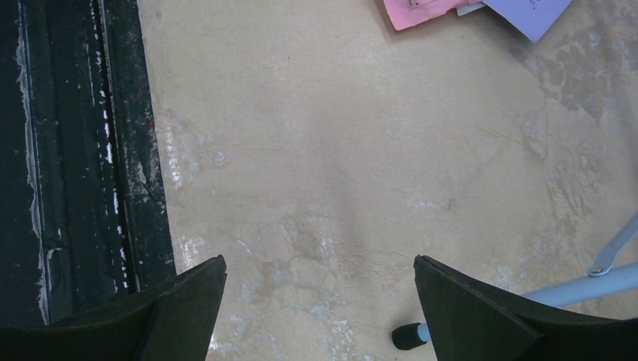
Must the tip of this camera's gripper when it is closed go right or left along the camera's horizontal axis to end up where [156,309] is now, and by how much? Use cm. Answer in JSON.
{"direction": "left", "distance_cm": 4.1}

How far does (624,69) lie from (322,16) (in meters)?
0.327

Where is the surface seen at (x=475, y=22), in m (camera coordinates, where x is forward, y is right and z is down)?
(0.340, 0.159, -0.170)

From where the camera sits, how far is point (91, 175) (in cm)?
28.4

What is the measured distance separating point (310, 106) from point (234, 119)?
2.85 inches

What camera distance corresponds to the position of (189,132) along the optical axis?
0.985 feet

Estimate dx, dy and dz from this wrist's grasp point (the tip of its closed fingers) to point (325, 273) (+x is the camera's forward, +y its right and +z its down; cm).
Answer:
(14.4, 0.3, 4.3)

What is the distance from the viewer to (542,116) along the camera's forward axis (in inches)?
12.97

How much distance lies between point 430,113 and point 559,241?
6.85 inches

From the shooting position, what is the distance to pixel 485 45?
0.337 metres

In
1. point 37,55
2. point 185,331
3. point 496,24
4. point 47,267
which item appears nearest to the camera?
point 185,331

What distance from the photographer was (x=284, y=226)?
293 mm

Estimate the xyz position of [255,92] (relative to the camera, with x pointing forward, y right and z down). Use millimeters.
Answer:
(311, -66, -88)

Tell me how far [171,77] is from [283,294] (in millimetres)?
227

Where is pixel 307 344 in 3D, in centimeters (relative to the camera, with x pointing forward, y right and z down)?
(27.9, -1.5, 13.8)

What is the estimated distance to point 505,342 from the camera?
2.92 inches

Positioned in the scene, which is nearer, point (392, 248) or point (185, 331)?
point (185, 331)

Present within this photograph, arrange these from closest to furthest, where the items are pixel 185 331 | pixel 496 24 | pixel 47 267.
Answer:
pixel 185 331 < pixel 47 267 < pixel 496 24

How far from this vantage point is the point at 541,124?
0.328 metres

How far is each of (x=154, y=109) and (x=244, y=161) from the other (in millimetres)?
97

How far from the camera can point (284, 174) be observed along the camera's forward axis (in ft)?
0.987

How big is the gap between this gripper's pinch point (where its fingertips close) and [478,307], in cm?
7.3

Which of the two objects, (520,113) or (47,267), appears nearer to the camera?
(47,267)

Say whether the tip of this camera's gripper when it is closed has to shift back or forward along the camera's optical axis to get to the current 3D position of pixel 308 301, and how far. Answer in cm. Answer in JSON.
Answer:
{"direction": "forward", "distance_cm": 13.9}

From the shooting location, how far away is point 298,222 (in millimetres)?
295

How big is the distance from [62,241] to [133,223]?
55 mm

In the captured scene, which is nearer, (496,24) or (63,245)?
(63,245)
